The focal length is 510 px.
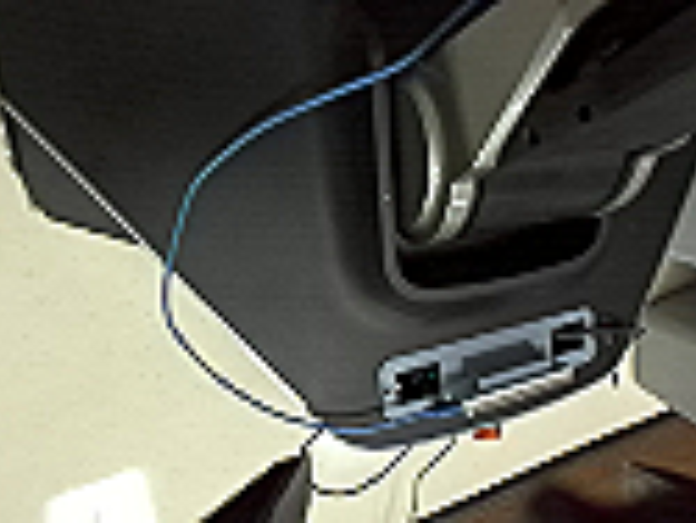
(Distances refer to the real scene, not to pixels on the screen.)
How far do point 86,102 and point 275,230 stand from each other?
13.9 centimetres

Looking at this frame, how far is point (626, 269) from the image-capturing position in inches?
18.83

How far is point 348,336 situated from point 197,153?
0.556ft

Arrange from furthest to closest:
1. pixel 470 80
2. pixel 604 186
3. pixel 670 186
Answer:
pixel 670 186
pixel 604 186
pixel 470 80

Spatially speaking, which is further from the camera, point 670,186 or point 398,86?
point 670,186

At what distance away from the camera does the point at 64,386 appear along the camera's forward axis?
26.80 inches

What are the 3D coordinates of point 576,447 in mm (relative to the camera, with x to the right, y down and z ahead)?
(476, 389, 1021)

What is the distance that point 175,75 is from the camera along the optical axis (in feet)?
1.087

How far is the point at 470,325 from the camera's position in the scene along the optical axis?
1.370ft

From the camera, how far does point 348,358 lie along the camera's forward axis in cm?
39.1

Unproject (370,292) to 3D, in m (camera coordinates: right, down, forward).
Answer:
(0.017, 0.023, 0.383)

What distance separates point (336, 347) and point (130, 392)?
0.442 meters

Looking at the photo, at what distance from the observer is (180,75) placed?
1.090 ft

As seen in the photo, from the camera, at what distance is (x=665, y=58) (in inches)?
6.99

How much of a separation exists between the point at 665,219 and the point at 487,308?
22.7 cm

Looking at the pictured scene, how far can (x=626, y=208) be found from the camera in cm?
47.0

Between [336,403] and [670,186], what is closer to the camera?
[336,403]

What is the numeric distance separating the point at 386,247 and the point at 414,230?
2.4 cm

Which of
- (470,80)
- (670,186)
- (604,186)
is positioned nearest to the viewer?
(470,80)

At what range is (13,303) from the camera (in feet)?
2.091

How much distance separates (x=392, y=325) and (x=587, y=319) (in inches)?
8.18

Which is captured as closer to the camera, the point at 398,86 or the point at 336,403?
the point at 398,86

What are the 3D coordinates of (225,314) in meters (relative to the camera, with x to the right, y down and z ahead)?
(-0.085, 0.037, 0.361)
